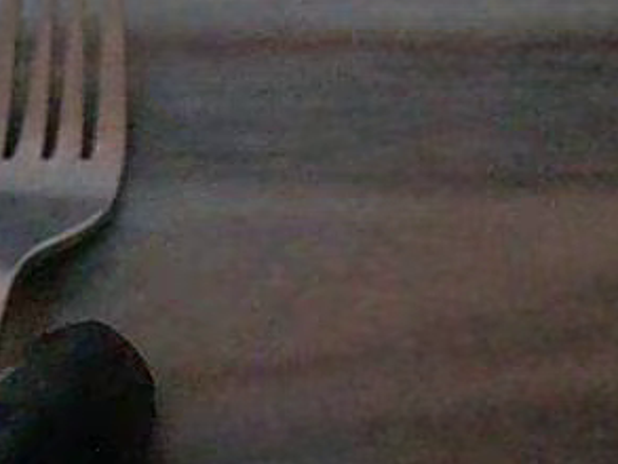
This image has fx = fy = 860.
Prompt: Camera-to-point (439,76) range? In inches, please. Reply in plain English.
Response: Estimated at 6 inches.

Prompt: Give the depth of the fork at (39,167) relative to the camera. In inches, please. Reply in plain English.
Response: About 5 inches.

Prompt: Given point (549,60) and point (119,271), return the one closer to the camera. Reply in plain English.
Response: Closer: point (119,271)

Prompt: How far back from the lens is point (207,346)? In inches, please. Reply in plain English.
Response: I'd say 4 inches.

